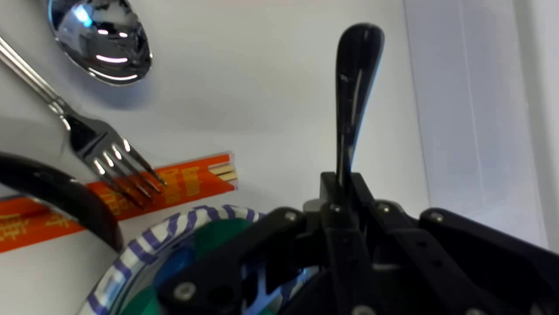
Input: Find the distance between the spot at pixel [236, 78] and the camera.
Output: About 24.6 cm.
Input: Find the distance between the spot at pixel [219, 20] and the camera.
Output: About 23.9 cm.
Input: Find the distance between the spot at pixel [363, 124] and the camera.
Output: About 30.6 cm.
